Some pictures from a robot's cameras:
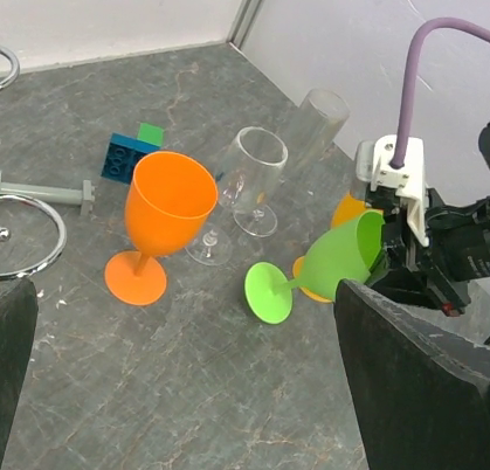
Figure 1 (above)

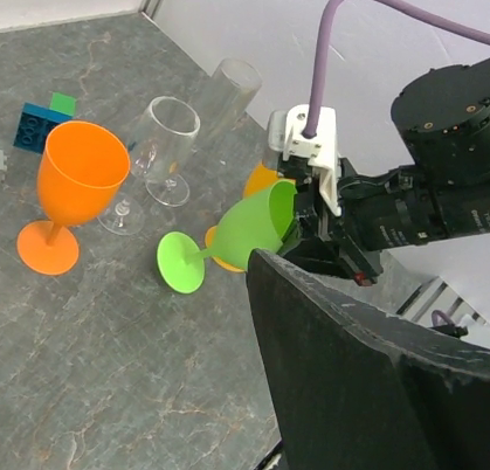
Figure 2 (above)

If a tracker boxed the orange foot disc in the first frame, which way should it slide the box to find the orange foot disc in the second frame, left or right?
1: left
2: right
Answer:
1
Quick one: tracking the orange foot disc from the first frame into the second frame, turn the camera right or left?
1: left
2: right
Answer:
1
